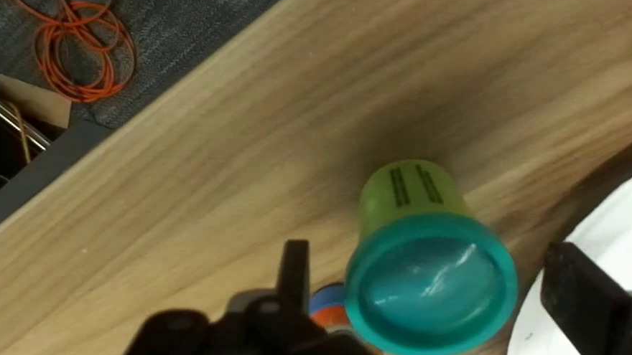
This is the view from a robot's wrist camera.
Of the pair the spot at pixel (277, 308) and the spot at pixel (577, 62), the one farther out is the spot at pixel (577, 62).
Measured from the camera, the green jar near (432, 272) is 153 mm away.
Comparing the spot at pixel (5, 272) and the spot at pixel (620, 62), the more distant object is the spot at pixel (5, 272).
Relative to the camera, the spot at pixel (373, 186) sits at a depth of 186 mm.
